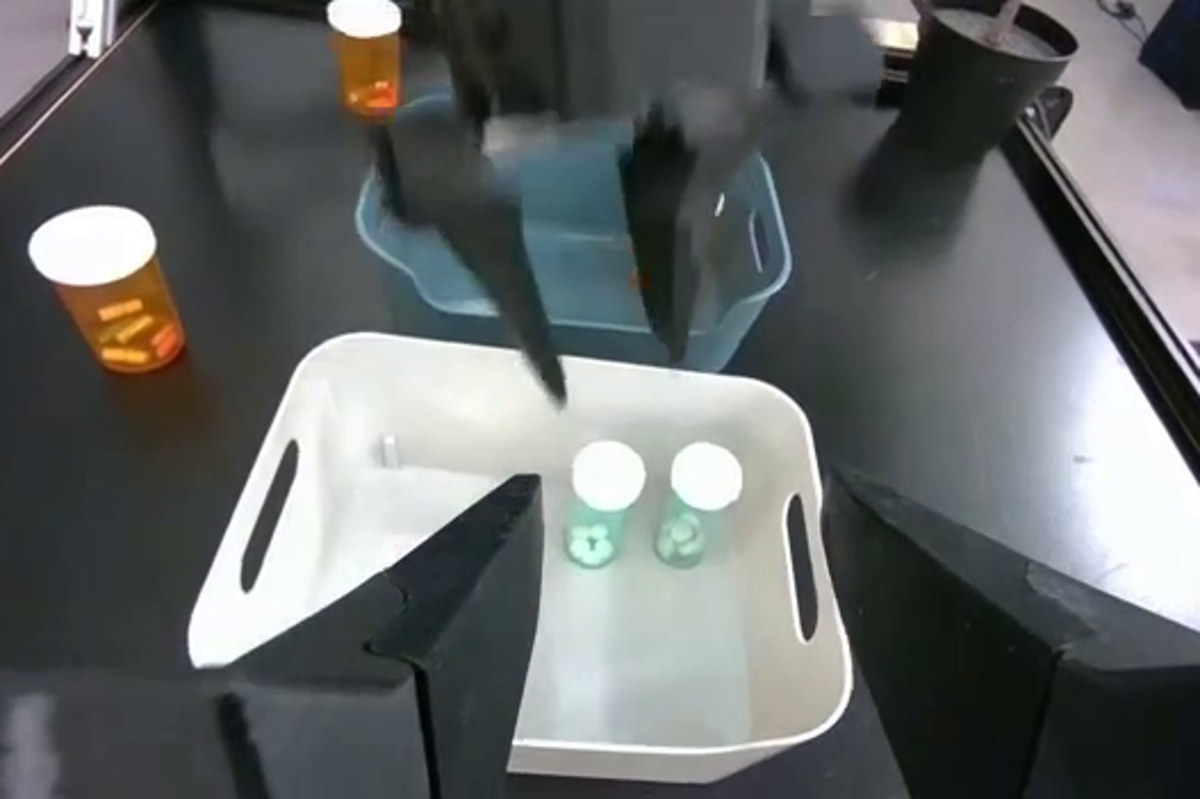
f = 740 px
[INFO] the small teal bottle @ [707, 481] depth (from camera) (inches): 10.9
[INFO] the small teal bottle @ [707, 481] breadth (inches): 0.9
